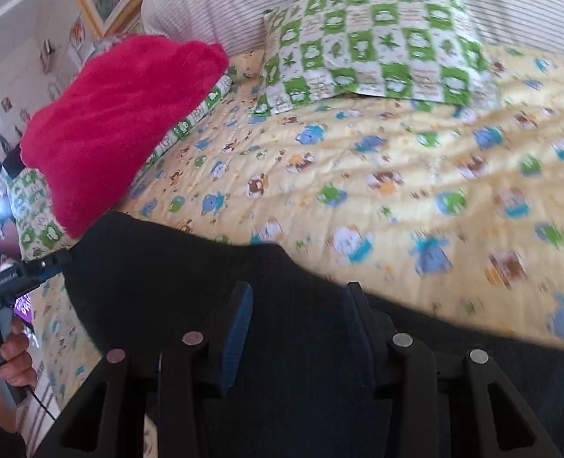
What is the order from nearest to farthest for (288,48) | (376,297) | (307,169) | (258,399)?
(258,399)
(376,297)
(307,169)
(288,48)

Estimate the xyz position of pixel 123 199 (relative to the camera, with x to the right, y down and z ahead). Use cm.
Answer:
(-28.5, -5.1, 41.5)

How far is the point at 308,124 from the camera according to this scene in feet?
1.036

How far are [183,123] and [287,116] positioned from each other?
0.235 metres

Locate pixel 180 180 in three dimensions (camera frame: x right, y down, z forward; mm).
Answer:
(-149, -70, 366)

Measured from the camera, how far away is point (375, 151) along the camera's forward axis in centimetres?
24.4

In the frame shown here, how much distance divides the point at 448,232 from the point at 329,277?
0.320 ft

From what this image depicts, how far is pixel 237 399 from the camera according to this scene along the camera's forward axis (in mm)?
129

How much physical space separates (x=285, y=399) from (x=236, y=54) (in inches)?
24.27

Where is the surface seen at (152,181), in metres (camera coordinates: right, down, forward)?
(-0.219, -0.078, 0.407)

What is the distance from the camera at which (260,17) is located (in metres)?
0.398

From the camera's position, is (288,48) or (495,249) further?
(288,48)

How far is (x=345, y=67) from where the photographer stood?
0.285 meters

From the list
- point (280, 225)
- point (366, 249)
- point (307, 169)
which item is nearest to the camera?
point (366, 249)

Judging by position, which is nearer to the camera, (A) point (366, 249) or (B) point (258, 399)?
(B) point (258, 399)

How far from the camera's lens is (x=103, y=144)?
1.099ft

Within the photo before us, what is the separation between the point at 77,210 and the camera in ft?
1.053

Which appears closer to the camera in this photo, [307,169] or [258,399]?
[258,399]

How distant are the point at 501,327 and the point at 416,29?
32.0cm

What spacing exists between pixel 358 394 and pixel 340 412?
0.046 feet

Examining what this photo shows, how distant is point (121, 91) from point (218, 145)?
0.230 meters

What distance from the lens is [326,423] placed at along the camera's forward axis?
0.107 metres

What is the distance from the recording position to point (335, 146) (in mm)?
269
